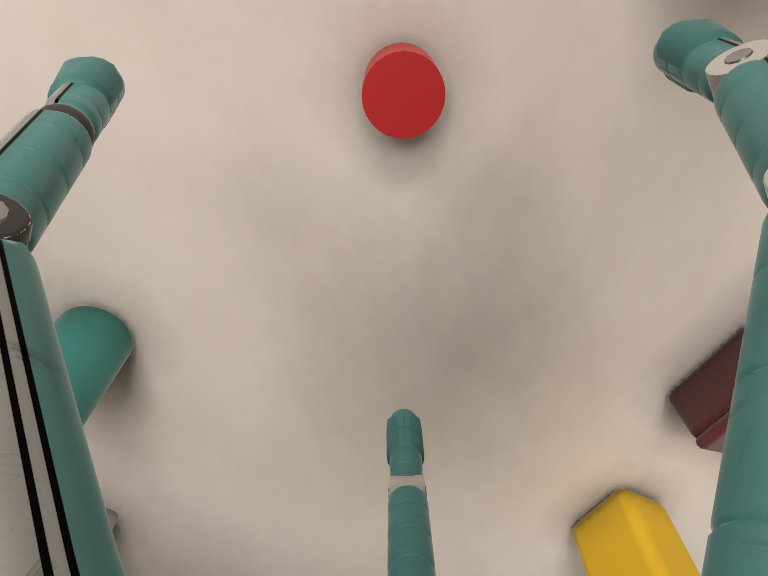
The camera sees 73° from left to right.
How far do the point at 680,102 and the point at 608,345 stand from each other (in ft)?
0.60

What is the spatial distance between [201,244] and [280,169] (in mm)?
80

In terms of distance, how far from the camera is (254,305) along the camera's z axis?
0.38 metres

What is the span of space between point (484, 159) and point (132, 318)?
279 millimetres

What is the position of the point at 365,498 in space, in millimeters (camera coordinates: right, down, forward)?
(-18, 203, 499)

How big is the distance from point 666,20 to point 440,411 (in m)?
0.32

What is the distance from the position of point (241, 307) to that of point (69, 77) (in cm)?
26.2

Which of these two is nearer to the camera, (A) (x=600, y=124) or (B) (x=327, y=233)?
(A) (x=600, y=124)

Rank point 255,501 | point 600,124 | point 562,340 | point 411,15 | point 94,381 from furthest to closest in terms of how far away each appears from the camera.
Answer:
point 255,501 → point 562,340 → point 94,381 → point 600,124 → point 411,15

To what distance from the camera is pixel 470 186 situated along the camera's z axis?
334 mm

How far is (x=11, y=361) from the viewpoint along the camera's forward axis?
6.1 cm

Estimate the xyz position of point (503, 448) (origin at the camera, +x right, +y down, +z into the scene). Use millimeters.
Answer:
(107, 144, 464)

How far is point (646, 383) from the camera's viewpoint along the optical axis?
42.4cm

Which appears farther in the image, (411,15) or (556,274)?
(556,274)

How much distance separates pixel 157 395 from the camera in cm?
42.7

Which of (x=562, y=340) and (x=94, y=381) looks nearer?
(x=94, y=381)

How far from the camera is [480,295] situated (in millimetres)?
378

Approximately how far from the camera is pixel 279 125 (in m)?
0.31

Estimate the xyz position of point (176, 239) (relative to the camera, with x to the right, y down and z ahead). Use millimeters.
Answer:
(-142, -33, 352)

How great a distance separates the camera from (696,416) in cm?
39.3

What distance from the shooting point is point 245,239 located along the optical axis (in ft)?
1.16

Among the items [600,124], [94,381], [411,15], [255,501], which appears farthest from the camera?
[255,501]

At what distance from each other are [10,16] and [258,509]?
1.433 feet
